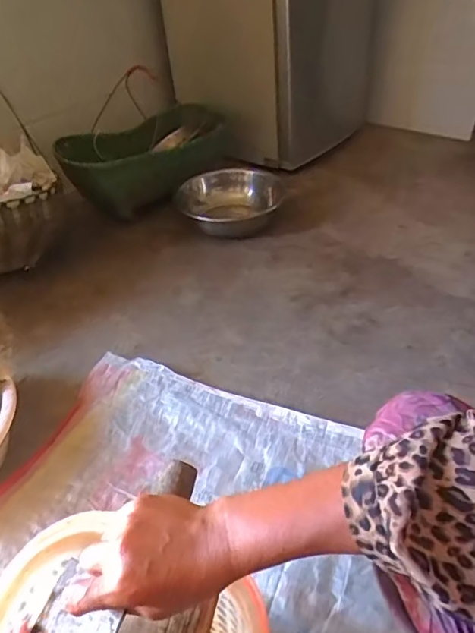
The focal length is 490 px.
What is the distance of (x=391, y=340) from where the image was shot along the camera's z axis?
1107 millimetres

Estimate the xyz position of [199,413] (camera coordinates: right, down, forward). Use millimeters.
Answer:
(-73, 187, 944)

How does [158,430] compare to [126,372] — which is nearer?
[158,430]

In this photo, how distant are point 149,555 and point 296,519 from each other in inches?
4.29

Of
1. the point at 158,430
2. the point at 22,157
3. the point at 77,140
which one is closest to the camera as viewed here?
the point at 158,430

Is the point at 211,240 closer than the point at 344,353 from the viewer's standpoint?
No

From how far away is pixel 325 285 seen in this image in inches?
50.47

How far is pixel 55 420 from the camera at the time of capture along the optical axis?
96.9 cm

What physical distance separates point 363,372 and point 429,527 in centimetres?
71.7

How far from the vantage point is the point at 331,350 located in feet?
3.577

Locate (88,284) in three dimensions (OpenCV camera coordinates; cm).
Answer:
(-42.5, -9.2, 139.4)

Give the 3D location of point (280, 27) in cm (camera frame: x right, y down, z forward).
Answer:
(12.3, -82.5, 139.7)

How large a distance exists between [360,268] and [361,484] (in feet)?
3.427

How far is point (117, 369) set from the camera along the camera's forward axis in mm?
1060

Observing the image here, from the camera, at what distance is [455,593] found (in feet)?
1.032

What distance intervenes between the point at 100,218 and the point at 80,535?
4.011ft

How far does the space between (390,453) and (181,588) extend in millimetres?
178

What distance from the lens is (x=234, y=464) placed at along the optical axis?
34.29 inches

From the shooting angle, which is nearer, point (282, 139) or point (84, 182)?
point (84, 182)

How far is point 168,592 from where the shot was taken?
1.135 ft

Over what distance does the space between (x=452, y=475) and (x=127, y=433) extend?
698 mm

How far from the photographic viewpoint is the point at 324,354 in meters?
1.081

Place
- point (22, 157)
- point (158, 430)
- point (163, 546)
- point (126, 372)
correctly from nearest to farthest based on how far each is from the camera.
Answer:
point (163, 546)
point (158, 430)
point (126, 372)
point (22, 157)
